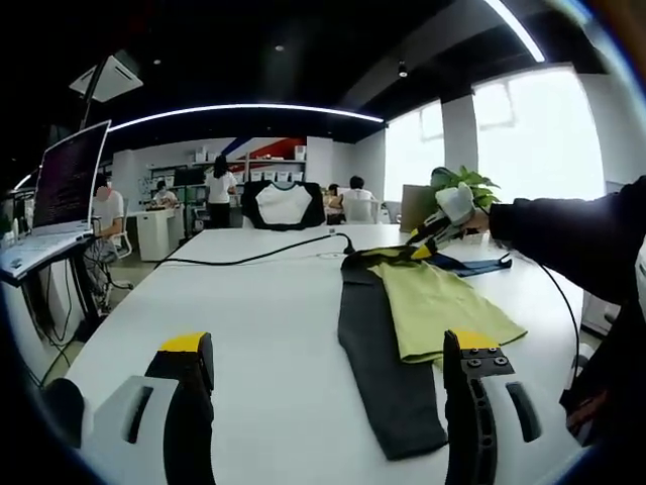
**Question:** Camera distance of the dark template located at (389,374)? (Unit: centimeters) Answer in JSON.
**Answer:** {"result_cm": 16.9}

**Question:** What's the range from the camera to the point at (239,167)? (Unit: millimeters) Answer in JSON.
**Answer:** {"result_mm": 4614}

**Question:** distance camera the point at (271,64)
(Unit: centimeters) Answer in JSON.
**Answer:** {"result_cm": 216.9}

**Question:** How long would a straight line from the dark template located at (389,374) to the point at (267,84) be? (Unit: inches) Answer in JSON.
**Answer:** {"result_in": 154.1}

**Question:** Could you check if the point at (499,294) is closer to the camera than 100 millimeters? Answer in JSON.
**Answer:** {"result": false}

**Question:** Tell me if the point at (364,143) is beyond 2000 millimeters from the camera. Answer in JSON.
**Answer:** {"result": true}

